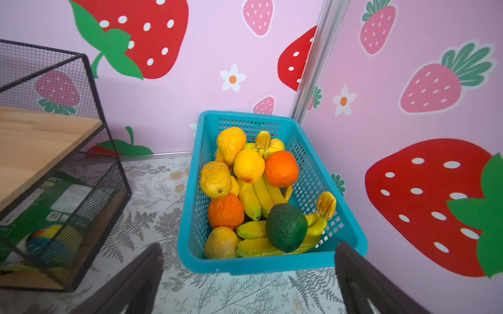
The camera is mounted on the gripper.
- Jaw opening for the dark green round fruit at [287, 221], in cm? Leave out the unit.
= 6.2
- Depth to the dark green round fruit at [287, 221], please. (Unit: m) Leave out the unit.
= 0.263
